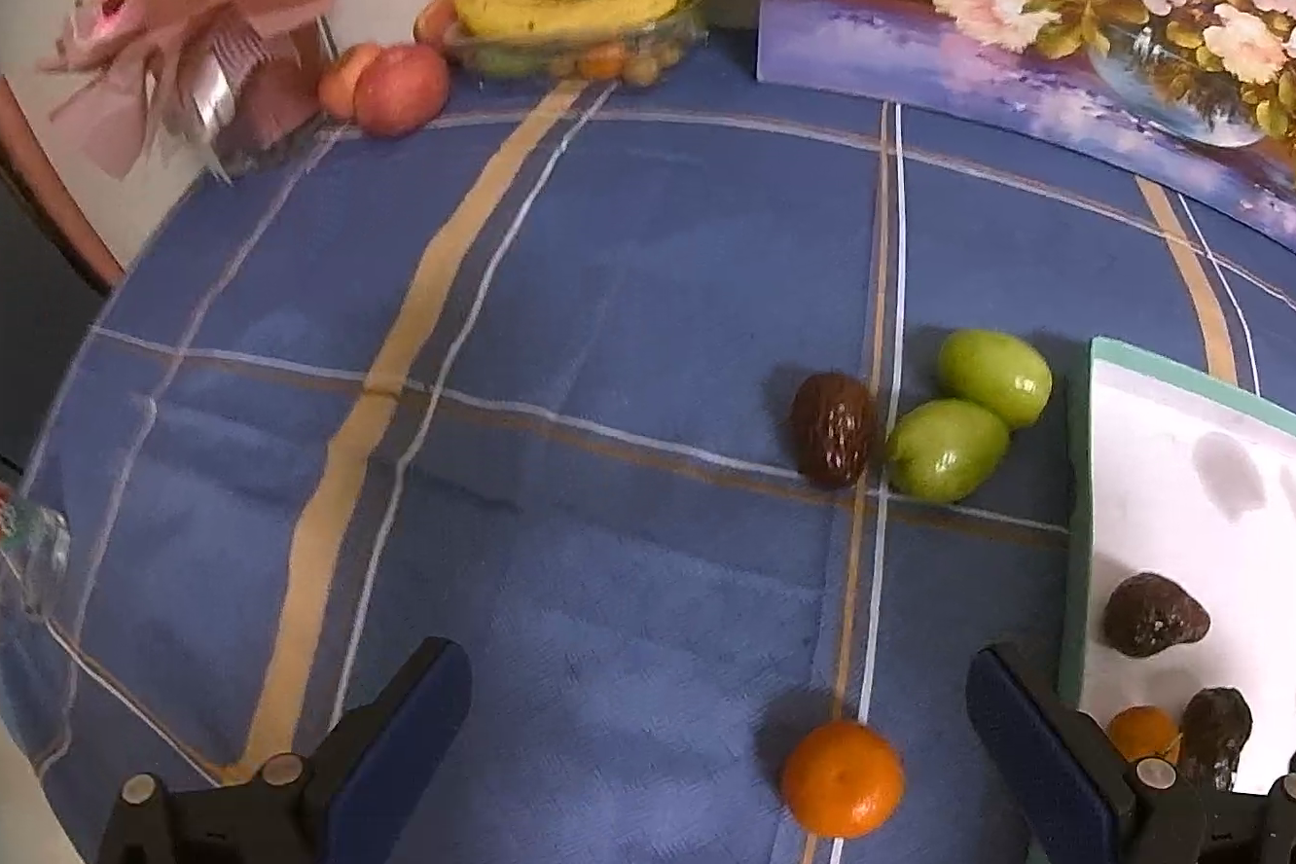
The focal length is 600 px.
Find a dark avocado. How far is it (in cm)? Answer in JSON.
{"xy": [835, 428], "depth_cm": 21.1}
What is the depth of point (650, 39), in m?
0.325
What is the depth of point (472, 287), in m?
0.273
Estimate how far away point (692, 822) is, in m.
0.176
